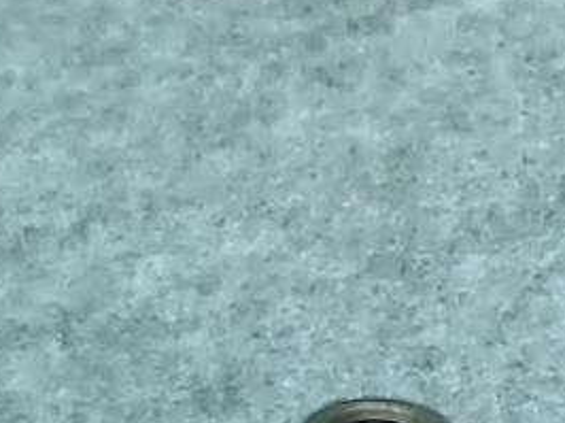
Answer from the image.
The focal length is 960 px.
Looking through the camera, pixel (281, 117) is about 0.172 m away.
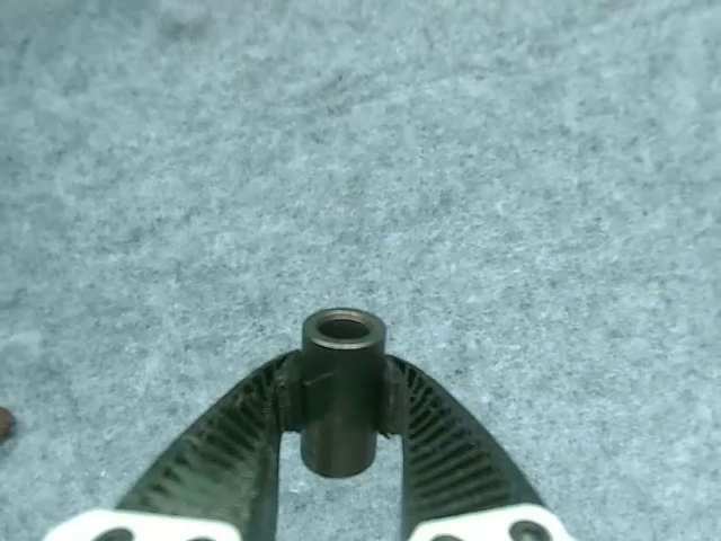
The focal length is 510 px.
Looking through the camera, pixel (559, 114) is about 0.167 m away.
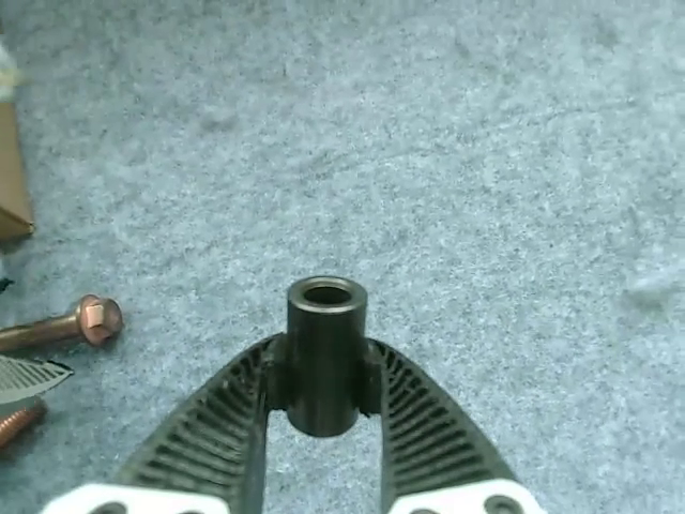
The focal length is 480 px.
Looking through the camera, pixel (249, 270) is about 0.207 m away.
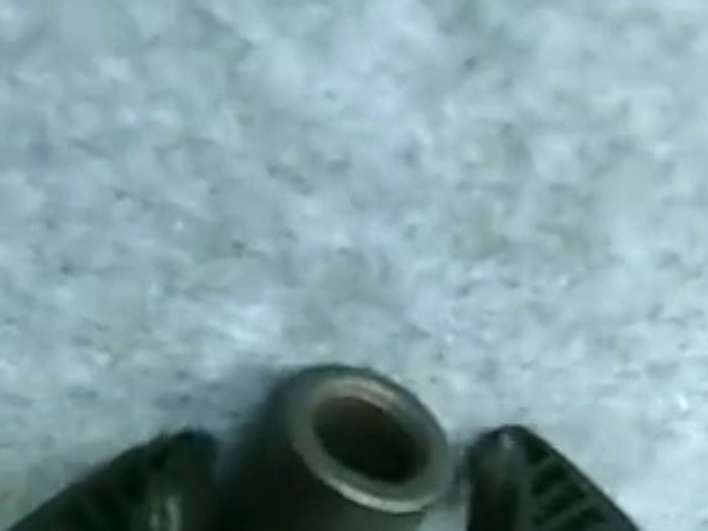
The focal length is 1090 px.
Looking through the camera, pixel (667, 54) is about 0.091 m away.
